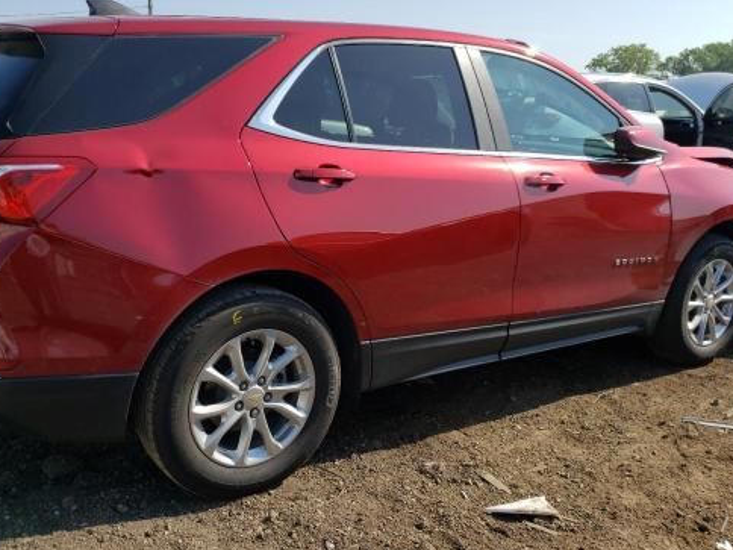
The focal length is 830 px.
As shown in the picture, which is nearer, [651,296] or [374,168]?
[374,168]

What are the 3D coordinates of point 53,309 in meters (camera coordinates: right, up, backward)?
(-1.00, -0.11, -2.65)

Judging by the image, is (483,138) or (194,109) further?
(483,138)

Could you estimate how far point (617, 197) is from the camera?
4.19 metres

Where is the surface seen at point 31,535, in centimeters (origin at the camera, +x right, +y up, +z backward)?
(-115, -89, -286)

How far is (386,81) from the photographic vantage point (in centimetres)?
352

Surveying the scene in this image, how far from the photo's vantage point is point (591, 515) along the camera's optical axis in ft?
10.4

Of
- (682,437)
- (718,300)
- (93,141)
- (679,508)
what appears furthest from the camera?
(718,300)

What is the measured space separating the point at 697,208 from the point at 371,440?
2.30 m

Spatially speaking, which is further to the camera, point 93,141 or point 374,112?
point 374,112

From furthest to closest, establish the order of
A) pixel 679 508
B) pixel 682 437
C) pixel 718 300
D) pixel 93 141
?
1. pixel 718 300
2. pixel 682 437
3. pixel 679 508
4. pixel 93 141

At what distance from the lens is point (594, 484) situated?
3435 millimetres

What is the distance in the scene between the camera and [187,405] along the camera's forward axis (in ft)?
9.54

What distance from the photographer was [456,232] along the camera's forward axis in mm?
3507

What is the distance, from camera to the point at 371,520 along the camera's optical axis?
3.06 m

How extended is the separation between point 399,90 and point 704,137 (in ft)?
32.5

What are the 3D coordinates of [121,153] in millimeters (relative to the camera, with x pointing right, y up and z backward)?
(-815, 403, -2739)

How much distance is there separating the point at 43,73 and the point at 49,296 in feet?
2.54

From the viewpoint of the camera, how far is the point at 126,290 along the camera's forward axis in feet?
8.95

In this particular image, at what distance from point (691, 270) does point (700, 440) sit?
3.71ft

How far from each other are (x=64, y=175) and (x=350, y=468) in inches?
65.1

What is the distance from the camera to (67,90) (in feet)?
9.12

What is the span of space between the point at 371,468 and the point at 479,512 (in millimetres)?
505
